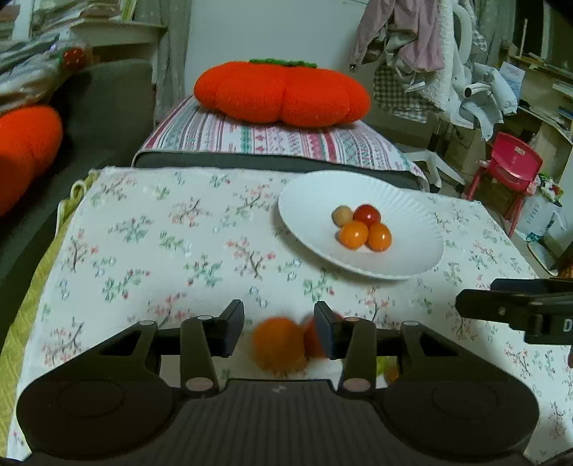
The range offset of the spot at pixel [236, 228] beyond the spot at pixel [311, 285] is 50 mm.
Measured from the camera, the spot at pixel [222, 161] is 408 mm away.
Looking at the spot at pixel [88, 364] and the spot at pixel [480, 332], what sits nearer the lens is the spot at pixel [88, 364].
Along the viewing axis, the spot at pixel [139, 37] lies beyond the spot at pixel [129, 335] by 904 mm.
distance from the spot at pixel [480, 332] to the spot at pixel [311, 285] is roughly 216 mm
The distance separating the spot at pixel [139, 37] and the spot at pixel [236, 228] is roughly 1499 mm.
